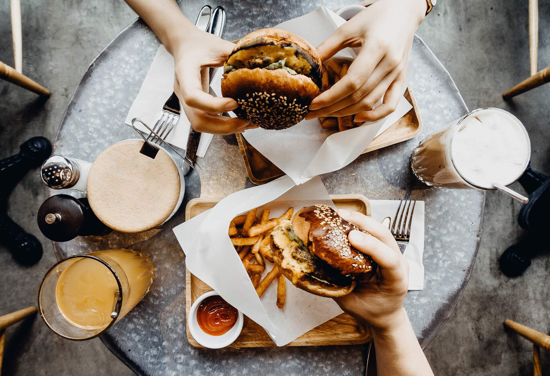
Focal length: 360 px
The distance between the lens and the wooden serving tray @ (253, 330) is 48.2 centimetres.
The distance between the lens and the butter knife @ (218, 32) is 48.3 centimetres.
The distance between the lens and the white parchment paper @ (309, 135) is 47.8 centimetres.
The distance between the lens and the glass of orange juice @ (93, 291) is 44.2 centimetres.
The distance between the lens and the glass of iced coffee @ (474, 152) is 42.7 centimetres.
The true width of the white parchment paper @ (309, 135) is 24.5 centimetres.
